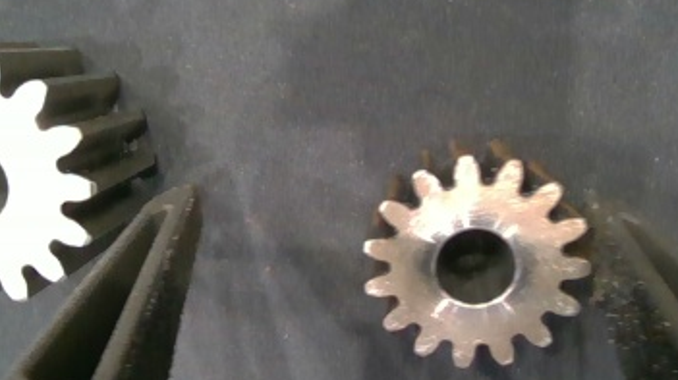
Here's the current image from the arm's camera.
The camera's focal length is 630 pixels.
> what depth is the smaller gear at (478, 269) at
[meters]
0.136 m
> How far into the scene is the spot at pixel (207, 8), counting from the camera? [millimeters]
138 mm
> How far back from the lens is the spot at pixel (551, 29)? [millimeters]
131 mm
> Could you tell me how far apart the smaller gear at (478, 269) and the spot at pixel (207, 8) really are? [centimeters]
8.2 cm
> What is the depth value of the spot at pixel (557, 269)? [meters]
0.121 m
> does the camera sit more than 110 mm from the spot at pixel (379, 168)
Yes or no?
yes
